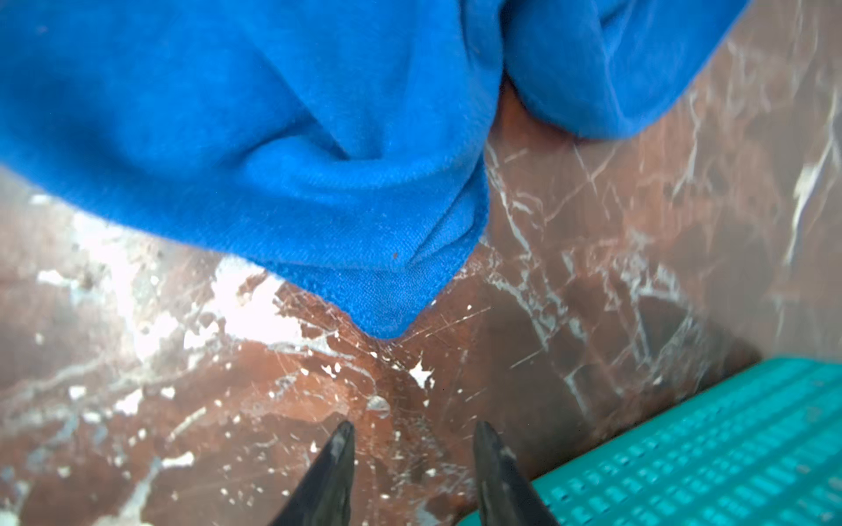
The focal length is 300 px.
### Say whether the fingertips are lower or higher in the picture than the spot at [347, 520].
The fingertips are higher in the picture.

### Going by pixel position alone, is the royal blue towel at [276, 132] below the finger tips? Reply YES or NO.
NO.

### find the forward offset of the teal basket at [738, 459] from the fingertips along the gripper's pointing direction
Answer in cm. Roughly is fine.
Roughly 3 cm.

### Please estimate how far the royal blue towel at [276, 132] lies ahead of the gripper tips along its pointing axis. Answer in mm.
About 49 mm along the axis.

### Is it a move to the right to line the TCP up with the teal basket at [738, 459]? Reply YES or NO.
YES

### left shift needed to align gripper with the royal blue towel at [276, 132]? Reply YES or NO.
YES

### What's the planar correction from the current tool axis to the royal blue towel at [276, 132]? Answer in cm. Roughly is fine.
It's 4 cm left and 8 cm up in the gripper's frame.

